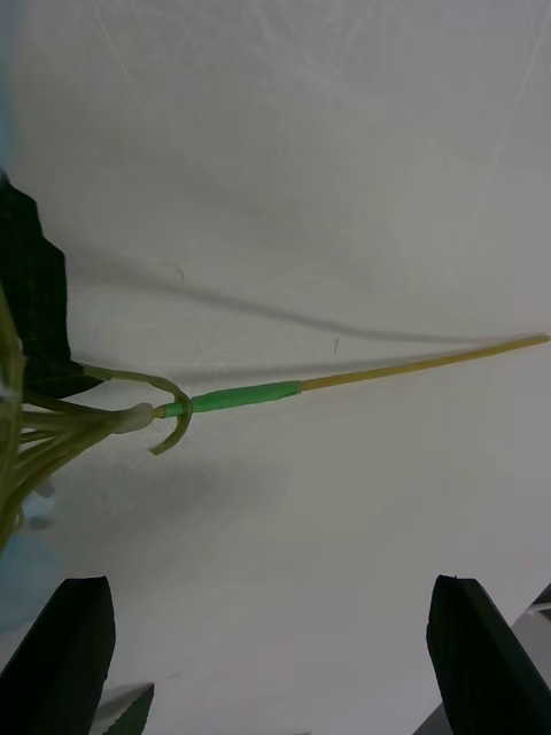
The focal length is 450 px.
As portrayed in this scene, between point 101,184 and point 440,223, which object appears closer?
point 101,184

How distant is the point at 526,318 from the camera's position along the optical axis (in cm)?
18.2

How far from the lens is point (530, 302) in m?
0.178

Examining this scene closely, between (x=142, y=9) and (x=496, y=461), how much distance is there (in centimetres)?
23.6

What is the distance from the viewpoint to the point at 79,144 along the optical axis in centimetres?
9.6

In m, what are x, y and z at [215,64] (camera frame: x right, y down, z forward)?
(-0.013, -0.066, 0.097)

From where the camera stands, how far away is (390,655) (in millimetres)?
326

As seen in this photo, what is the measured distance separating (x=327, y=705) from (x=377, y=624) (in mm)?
102

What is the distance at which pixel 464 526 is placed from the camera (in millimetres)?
260

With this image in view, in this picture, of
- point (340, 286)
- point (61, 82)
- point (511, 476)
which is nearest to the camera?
point (61, 82)

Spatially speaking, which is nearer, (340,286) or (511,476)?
(340,286)

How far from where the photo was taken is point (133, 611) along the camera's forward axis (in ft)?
0.610

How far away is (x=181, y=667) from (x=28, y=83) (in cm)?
24.8

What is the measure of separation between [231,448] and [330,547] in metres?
0.092

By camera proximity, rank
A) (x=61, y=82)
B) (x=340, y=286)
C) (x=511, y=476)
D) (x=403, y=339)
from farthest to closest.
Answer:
(x=511, y=476), (x=403, y=339), (x=340, y=286), (x=61, y=82)

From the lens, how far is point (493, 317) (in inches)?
6.86

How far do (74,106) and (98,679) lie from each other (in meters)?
0.125

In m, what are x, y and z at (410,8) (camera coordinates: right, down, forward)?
(0.033, -0.086, 0.106)

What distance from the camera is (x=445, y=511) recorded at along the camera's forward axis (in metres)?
0.243

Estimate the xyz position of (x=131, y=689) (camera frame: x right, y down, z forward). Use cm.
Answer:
(-6.9, 15.7, 21.7)

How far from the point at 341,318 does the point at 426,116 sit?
6.2 cm

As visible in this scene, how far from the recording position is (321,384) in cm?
15.9

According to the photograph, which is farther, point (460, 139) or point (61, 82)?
point (460, 139)
